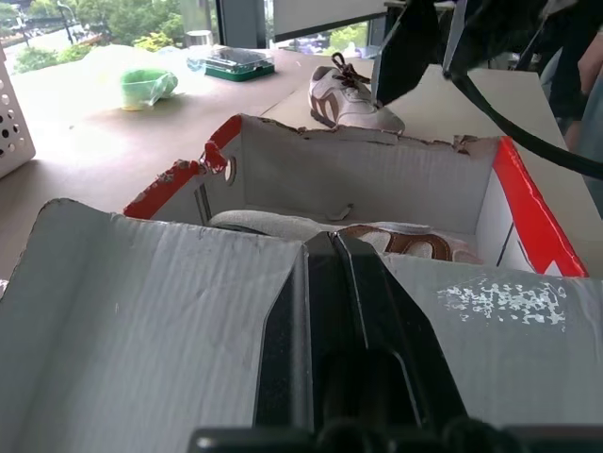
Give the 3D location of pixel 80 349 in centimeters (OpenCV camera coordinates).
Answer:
(-7.5, 4.2, 12.4)

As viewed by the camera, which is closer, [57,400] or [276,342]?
[276,342]

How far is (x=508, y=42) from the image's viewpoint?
163 millimetres

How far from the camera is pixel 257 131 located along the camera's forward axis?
275 millimetres

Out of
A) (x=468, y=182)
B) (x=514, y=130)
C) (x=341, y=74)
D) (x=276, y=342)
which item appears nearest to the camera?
(x=276, y=342)

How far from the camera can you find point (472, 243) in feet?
0.904

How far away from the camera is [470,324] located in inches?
4.68

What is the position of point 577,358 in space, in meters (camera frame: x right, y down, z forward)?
(0.085, 0.041, 0.112)

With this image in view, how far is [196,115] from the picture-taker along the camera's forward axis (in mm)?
491

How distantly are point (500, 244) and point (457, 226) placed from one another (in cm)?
6.5

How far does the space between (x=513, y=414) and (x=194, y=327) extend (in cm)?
10.1

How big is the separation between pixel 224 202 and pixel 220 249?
0.133m

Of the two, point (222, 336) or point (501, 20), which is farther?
point (501, 20)

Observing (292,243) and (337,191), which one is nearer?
(292,243)

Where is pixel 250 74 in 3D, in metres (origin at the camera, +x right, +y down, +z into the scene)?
(-0.088, -0.258, 0.623)

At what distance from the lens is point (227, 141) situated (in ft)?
0.853

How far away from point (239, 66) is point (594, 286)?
0.601m

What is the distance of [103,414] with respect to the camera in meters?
0.113

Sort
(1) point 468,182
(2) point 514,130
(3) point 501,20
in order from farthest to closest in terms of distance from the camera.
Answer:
1. (1) point 468,182
2. (2) point 514,130
3. (3) point 501,20

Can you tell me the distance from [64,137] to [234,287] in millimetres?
423

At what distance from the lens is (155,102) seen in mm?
534

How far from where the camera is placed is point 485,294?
0.405 feet

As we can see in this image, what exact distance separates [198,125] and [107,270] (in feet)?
1.185
